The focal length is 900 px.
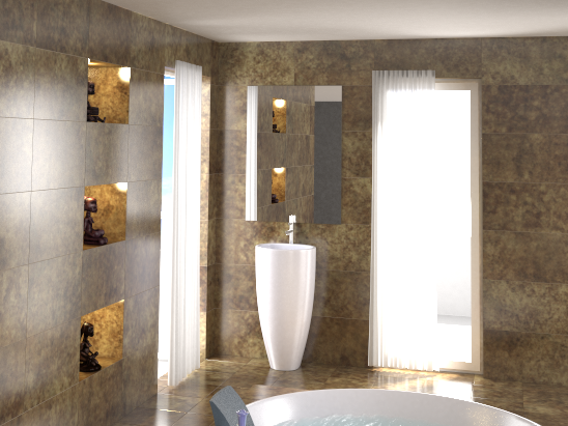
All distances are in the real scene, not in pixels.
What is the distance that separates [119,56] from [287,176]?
7.14 ft

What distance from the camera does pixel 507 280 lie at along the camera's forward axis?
22.3ft

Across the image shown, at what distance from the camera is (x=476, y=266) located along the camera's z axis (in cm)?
695

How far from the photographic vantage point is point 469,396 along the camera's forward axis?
642 cm

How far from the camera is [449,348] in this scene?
797 centimetres

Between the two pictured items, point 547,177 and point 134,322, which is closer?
point 134,322

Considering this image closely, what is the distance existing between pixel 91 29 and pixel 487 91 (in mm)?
3166

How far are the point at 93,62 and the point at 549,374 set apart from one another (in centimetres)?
396

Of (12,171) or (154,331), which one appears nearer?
(12,171)

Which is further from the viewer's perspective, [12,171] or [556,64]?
[556,64]

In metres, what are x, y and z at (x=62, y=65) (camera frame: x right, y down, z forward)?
(-1.17, -0.77, 4.64)

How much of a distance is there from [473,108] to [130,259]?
289cm

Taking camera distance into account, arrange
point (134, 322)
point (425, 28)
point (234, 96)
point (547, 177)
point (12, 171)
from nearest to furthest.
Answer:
1. point (12, 171)
2. point (134, 322)
3. point (425, 28)
4. point (547, 177)
5. point (234, 96)

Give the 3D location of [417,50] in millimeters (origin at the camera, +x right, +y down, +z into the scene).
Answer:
(1021, -1246, 6829)

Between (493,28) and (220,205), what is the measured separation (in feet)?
8.42

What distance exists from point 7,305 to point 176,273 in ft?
6.96

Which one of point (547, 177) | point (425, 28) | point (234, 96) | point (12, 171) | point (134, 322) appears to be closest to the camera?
point (12, 171)

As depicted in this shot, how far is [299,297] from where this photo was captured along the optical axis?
268 inches

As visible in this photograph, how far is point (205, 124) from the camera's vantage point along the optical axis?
23.2 ft

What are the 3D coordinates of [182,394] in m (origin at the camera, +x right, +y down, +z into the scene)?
(-0.68, 1.19, 6.23)

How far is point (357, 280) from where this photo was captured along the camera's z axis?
23.2ft

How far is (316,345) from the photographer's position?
719 cm

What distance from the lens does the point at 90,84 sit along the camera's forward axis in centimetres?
516
